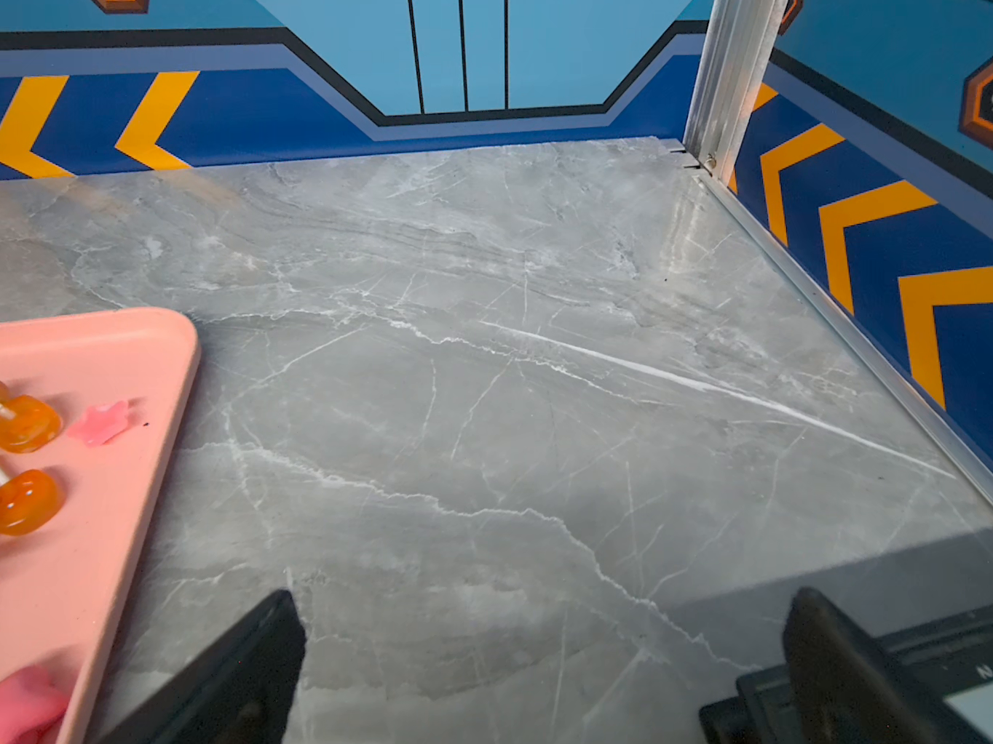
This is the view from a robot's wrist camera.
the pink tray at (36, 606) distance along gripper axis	4.4 centimetres
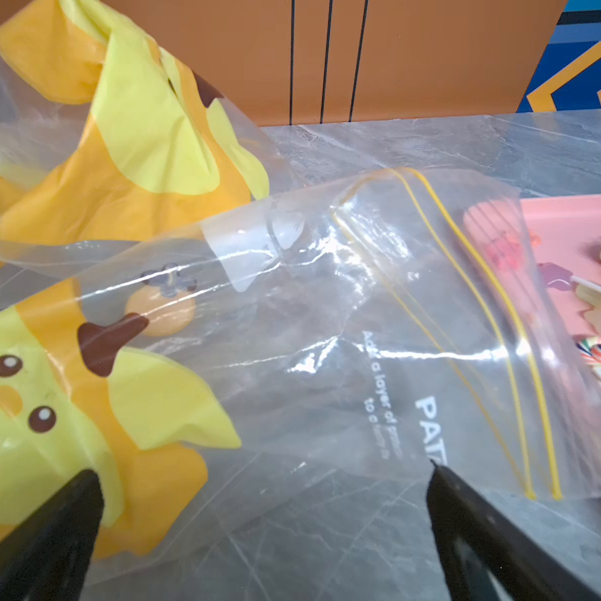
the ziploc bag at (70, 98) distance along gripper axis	7.5 centimetres
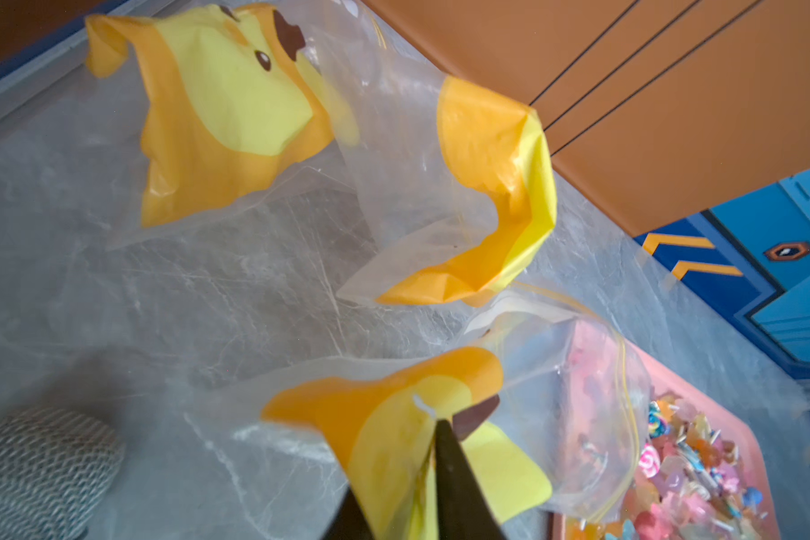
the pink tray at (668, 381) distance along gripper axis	20.6 centimetres
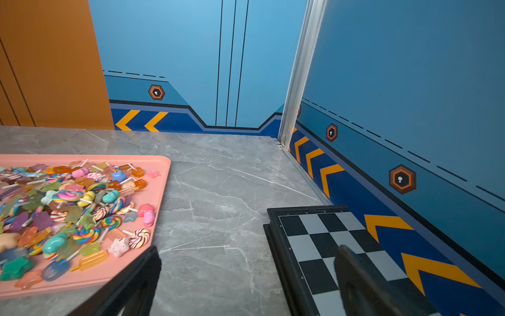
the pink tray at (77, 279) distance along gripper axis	6.1 centimetres
